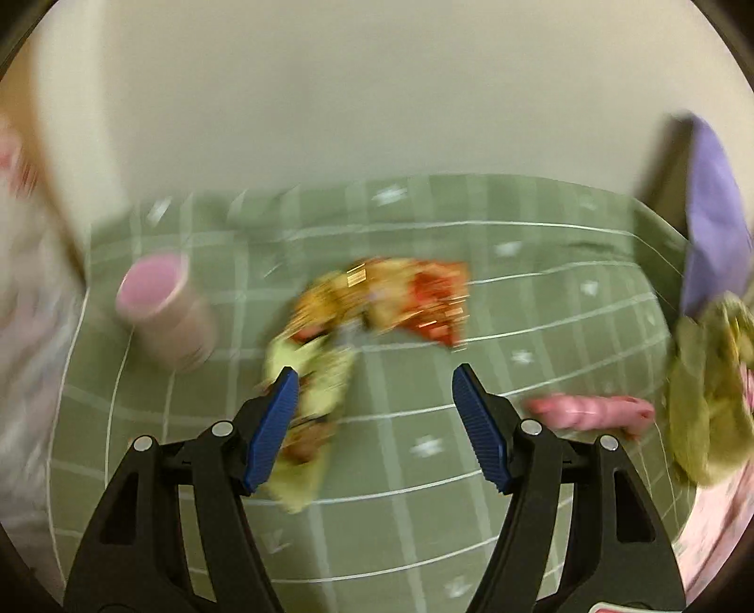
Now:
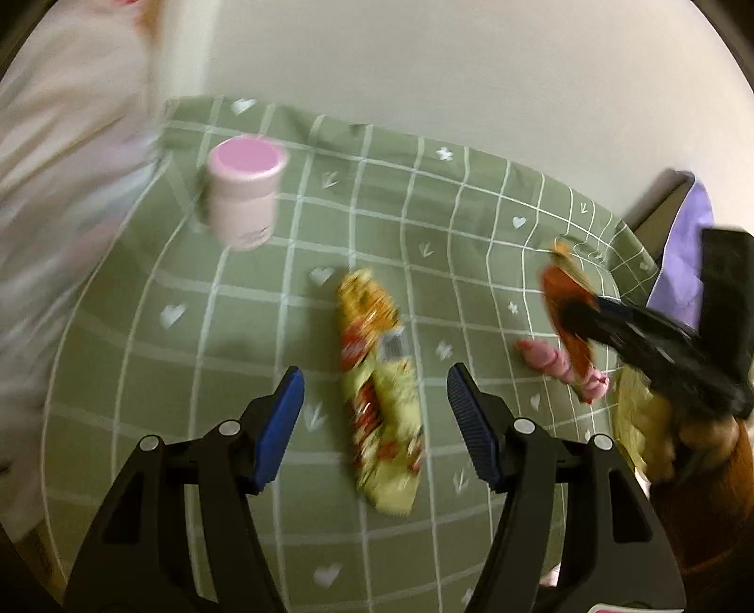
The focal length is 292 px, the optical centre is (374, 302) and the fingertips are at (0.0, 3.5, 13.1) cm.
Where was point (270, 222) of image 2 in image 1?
[209, 336]
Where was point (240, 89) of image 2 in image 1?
[157, 187]
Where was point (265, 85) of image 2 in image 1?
[178, 175]
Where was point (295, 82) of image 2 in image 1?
[200, 166]
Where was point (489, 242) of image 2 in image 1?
[478, 284]
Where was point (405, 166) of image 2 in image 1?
[351, 224]
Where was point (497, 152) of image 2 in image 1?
[459, 168]
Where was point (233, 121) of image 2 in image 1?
[156, 228]
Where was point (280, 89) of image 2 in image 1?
[193, 176]
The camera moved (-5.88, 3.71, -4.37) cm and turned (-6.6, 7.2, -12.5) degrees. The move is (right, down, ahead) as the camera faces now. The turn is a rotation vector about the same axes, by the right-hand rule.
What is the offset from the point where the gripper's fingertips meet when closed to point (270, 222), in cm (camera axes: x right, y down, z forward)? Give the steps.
Match in image 1: (209, 336)
Lens distortion: too large to triangulate
Depth ≈ 19.3 cm
Right of the camera ≈ -7.5 cm
Down from the camera ≈ -5.7 cm
From the fingertips = (right, down, depth) - fingertips = (-7.5, -5.7, 19.3) - (0.0, 3.5, 13.1) = (-7.5, -9.2, 6.2) cm
Between the fingers? no
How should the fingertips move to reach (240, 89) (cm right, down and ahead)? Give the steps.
Match in image 1: (157, 187)
Lens distortion: too large to triangulate
Depth ≈ 18.7 cm
Right of the camera ≈ -12.0 cm
Down from the camera ≈ -18.9 cm
From the fingertips = (right, down, depth) - fingertips = (-12.0, -18.9, 18.7) - (0.0, 3.5, 13.1) = (-12.0, -22.4, 5.6) cm
Between the fingers? no
